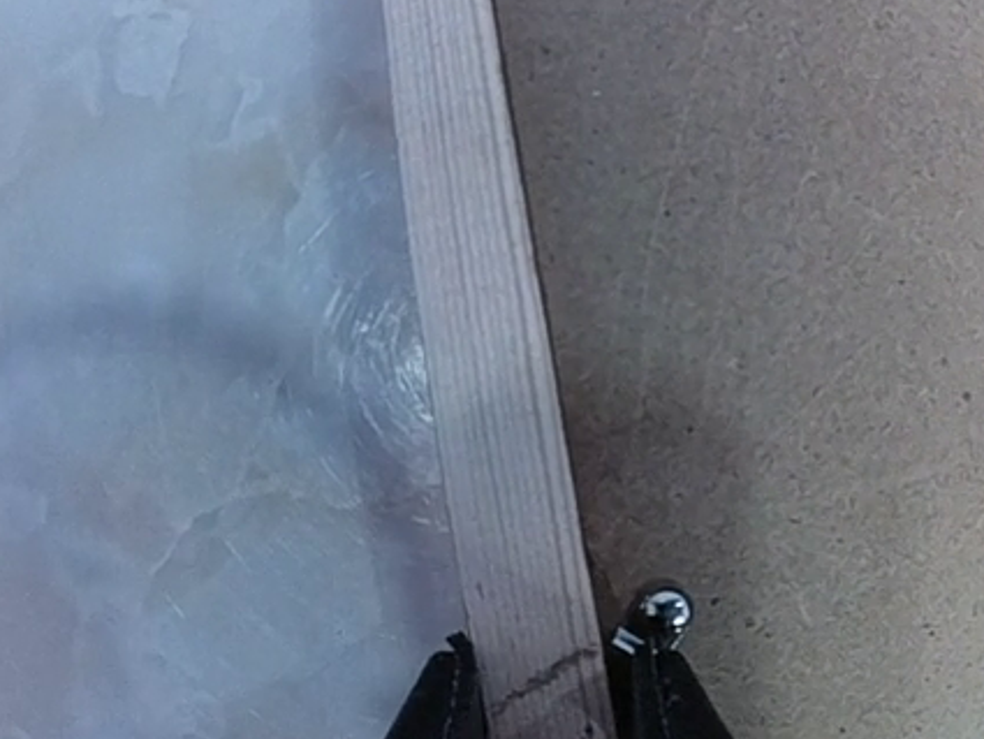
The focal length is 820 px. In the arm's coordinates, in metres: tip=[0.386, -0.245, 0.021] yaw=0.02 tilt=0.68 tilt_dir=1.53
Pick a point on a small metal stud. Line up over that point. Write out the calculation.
Small metal stud: pixel (658, 610)
Spot straight below the gripper: (553, 684)
Gap right in the picture ≈ 0.015 m
Gap up in the picture ≈ 0.008 m
Picture right, in the arm's axes = (cos(yaw), sin(yaw)) = (cos(0.02), sin(0.02)) = (1.000, 0.020)
Picture up, in the arm's axes = (-sin(yaw), cos(yaw)) = (-0.020, 1.000)
Move = gap right × picture right + gap up × picture up = 0.015 × (1.000, 0.020) + 0.008 × (-0.020, 1.000) = (0.015, 0.008) m
New position = tip + move = (0.386, -0.245) + (0.015, 0.008) = (0.401, -0.237) m
Length of the move = √(0.015² + 0.008²) = 0.017 m
Lined up to begin with (within 0.02 m)? 0.017 < 0.02, so yes
